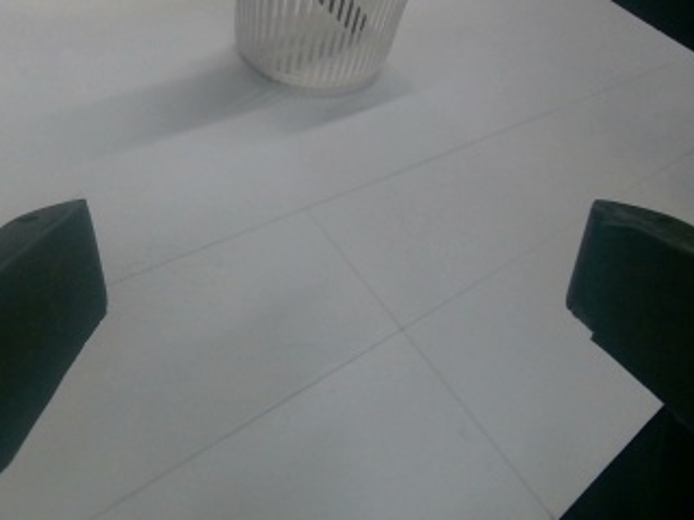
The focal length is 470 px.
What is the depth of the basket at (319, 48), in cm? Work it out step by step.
Real span ≈ 11.5 cm
Opposite edges: (237, 46), (391, 46)
Span in the image = 391 - 237 = 154 px
Distance = focal length × real span / span in the image = 470 × 11.5 / 154 = 35.1 cm
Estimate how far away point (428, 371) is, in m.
0.239
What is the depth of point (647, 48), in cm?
51.8
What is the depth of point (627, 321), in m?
0.076
